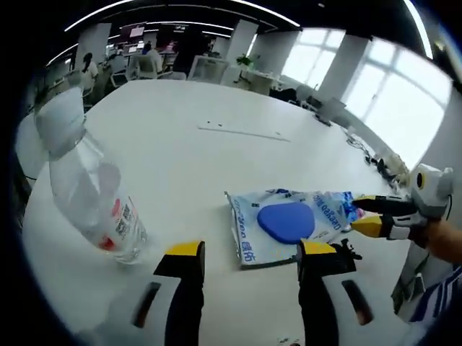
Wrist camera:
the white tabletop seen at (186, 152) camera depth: 29cm.
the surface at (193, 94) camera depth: 55cm.
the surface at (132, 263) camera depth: 12cm.
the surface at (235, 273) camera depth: 16cm.
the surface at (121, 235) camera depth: 8cm.
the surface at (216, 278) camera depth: 15cm.
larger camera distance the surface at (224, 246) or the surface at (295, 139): The surface at (295, 139).
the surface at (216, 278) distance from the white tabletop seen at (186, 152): 24cm.
